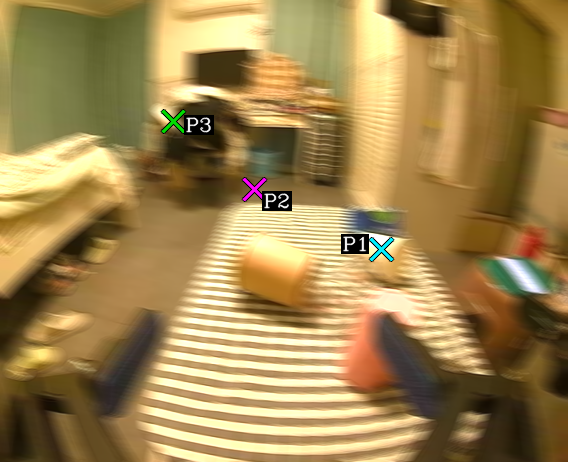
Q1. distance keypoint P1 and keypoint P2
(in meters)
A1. Around 2.04 m, point to point.

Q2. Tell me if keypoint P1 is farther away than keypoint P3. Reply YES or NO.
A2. NO

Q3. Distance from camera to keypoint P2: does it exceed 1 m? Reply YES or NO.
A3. YES

